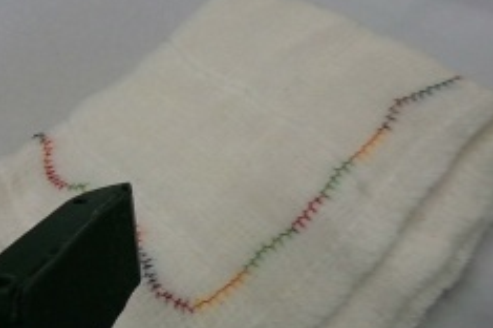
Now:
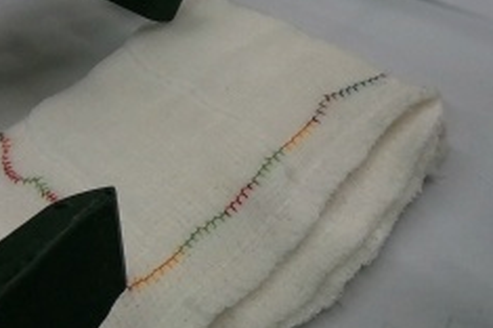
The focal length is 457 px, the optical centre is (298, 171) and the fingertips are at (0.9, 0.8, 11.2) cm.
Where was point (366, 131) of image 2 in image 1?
[445, 141]
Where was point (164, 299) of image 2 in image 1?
[231, 324]
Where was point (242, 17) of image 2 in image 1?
[296, 11]
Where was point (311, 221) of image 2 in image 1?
[388, 241]
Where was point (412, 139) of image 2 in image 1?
out of view
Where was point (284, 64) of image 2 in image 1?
[347, 63]
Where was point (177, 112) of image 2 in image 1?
[232, 115]
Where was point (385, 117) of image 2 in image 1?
[467, 126]
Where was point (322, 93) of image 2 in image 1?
[392, 97]
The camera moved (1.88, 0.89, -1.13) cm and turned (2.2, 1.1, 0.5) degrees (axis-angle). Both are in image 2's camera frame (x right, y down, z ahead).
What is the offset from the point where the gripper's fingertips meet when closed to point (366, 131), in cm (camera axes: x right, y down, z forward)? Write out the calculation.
In image 1: (445, 141)
Lens distortion: small
Without the rotation = (445, 141) rotated by (-2.2, -1.1, -0.5) degrees = (435, 157)
Disparity in x = 435 − 366 = 69 px
Pixels from centre = 435 − 298 = 137 px
Depth = (focal length × move right − pixels from centre × move ahead) ÷ disparity = (457 × 1.88 − 137 × (-1.13)) ÷ 69 = (859.16 − (-154.81)) ÷ 69 = 1013.97 ÷ 69 = 14.7 cm
Right of the camera = (x − centre x) × depth ÷ focal length = (366 − 298) × 14.7 ÷ 457 = 2.2 cm
Down from the camera = (y − centre y) × depth ÷ focal length = (131 − 171) × 14.7 ÷ 457 = -1.3 cm
Offset = (right, down, depth) − fingertips = (2.2, -1.3, 14.7) − (0.9, 0.8, 11.2) = (1.3, -2.1, 3.5) cm
Between the fingers? no
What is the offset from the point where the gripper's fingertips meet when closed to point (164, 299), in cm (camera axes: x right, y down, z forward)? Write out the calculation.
In image 1: (231, 324)
Lens distortion: small
Without the rotation = (231, 324) rotated by (-2.2, -1.1, -0.5) degrees = (222, 345)
Disparity in x = 222 − 164 = 58 px
Pixels from centre = 222 − 298 = -76 px
Depth = (focal length × move right − pixels from centre × move ahead) ÷ disparity = (457 × 1.88 − (-76) × (-1.13)) ÷ 58 = (859.16 − 85.88) ÷ 58 = 773.28 ÷ 58 = 13.3 cm
Right of the camera = (x − centre x) × depth ÷ focal length = (164 − 298) × 13.3 ÷ 457 = -3.9 cm
Down from the camera = (y − centre y) × depth ÷ focal length = (299 − 171) × 13.3 ÷ 457 = 3.7 cm
Offset = (right, down, depth) − fingertips = (-3.9, 3.7, 13.3) − (0.9, 0.8, 11.2) = (-4.8, 2.9, 2.1) cm
Between the fingers? no
